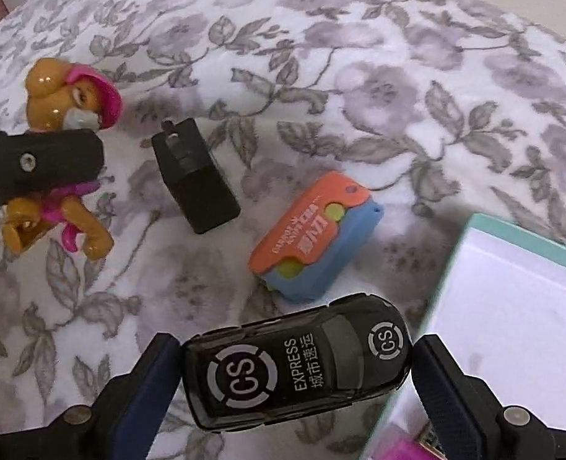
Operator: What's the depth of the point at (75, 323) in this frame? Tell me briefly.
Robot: The range from the camera to the point at (75, 323) is 7.9 inches.
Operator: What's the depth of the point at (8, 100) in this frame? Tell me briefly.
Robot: The range from the camera to the point at (8, 100) is 13.1 inches.
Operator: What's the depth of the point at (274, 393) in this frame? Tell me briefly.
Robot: The range from the camera to the point at (274, 393) is 3.8 inches.
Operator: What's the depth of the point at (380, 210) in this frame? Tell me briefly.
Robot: The range from the camera to the point at (380, 210) is 7.7 inches.
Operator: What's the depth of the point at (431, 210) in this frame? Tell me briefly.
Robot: The range from the camera to the point at (431, 210) is 7.9 inches.
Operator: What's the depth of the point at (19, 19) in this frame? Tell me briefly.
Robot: The range from the camera to the point at (19, 19) is 18.1 inches.
